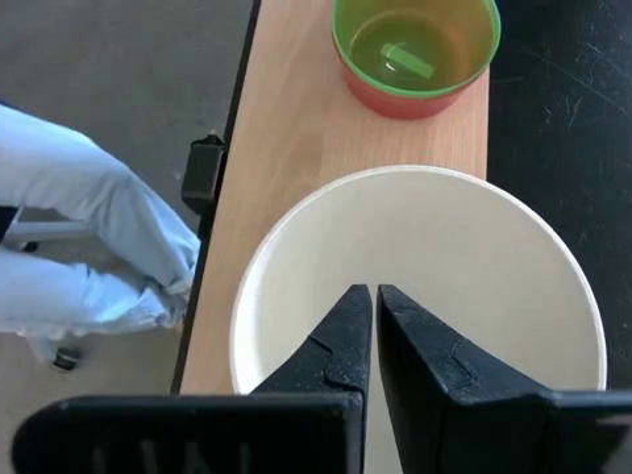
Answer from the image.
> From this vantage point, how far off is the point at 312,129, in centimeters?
32.8
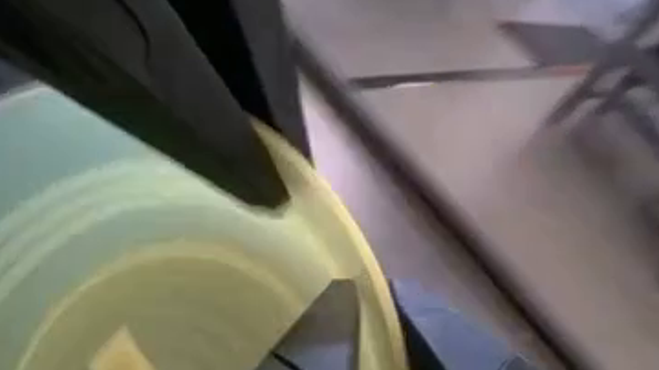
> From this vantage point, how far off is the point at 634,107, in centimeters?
346.3
